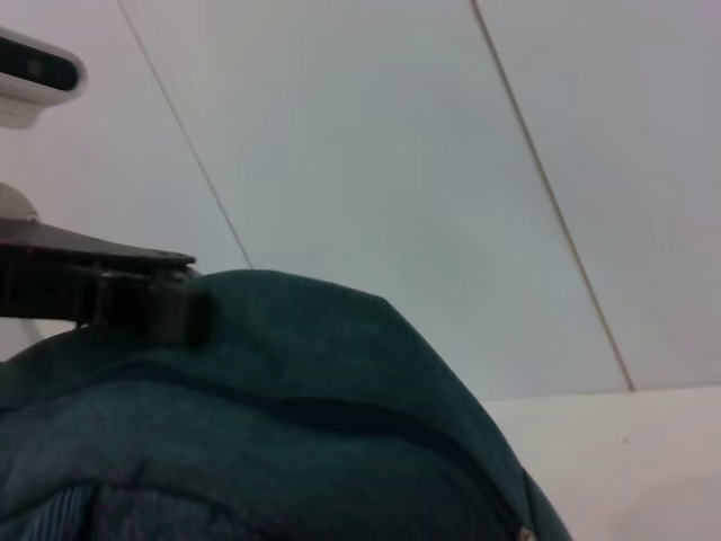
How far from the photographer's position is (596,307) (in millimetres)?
487

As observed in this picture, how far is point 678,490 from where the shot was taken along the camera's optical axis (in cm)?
39.2

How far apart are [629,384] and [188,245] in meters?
0.515

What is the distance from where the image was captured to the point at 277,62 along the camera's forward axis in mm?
592

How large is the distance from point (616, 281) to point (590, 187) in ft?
0.222

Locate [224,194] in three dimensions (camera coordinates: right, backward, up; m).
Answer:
(-0.150, -0.717, 0.082)

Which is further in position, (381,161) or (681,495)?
(381,161)

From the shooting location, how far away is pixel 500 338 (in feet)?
1.817

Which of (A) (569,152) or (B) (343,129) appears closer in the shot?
(A) (569,152)

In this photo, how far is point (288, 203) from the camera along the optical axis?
2.147 ft

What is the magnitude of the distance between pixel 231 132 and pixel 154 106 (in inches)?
4.87

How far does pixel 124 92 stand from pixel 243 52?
0.725 feet

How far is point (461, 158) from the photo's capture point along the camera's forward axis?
1.670 ft

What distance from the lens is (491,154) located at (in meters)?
0.491

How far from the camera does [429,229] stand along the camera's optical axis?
55.5 centimetres

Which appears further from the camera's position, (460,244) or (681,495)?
(460,244)

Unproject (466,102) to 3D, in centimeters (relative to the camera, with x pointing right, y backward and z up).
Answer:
(7.0, -48.7, 12.1)
